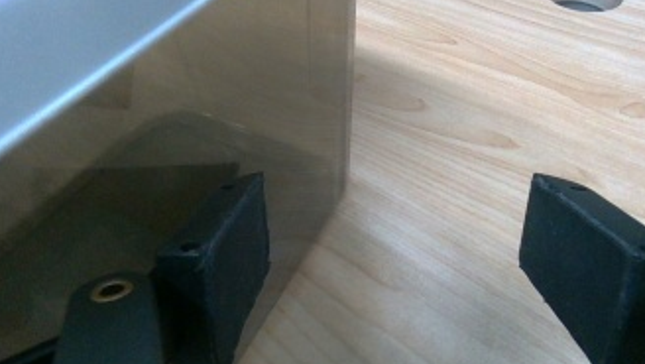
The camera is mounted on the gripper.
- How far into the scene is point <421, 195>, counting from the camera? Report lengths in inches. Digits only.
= 7
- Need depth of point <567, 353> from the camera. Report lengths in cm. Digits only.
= 13
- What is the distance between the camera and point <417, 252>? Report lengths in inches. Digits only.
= 7
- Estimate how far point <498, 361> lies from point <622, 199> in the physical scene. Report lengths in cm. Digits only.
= 9
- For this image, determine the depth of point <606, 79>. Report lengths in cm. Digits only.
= 22
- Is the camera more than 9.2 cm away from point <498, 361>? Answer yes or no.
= Yes.
